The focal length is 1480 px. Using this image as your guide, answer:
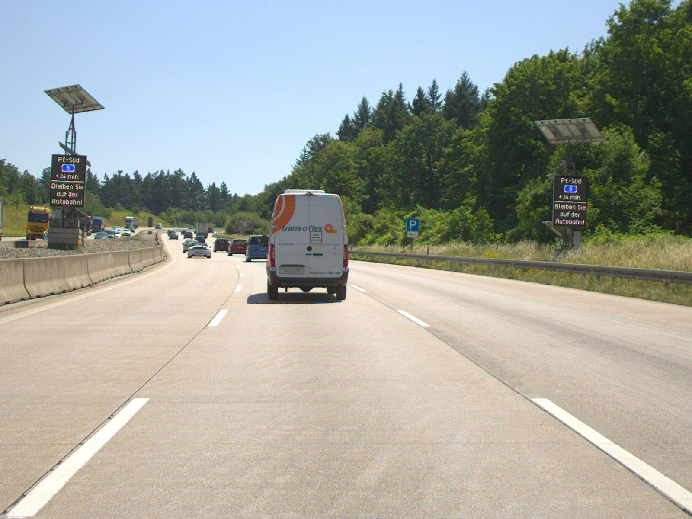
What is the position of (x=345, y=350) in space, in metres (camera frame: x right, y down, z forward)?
(0.00, 1.24, 20.21)

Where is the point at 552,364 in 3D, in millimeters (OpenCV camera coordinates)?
(2532, 1275, 18177)

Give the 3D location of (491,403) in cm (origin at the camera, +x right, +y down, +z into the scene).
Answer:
(136, 134, 1392)

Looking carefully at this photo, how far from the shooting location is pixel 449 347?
69.1ft

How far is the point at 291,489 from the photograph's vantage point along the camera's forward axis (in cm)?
909

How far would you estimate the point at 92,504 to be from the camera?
8567 millimetres

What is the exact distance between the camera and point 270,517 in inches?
324

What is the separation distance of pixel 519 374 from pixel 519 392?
200 centimetres

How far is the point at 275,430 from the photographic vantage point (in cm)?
1186

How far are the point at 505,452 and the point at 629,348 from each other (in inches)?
414

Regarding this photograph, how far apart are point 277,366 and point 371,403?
13.2 feet

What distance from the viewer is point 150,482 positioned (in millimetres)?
9239

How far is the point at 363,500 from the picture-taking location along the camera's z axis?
8.75 meters

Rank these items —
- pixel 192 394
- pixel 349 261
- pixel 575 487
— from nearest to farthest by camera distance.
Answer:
pixel 575 487, pixel 192 394, pixel 349 261

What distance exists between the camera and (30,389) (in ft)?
49.3

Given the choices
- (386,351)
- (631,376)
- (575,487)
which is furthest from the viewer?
(386,351)

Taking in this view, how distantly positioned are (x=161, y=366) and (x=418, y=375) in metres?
3.21

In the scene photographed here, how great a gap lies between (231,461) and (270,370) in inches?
281

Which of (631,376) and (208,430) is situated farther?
(631,376)

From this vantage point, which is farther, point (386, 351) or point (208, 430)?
point (386, 351)

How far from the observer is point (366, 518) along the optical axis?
811cm

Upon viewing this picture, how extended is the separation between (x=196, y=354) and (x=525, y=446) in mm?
9125

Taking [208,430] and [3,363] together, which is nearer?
[208,430]
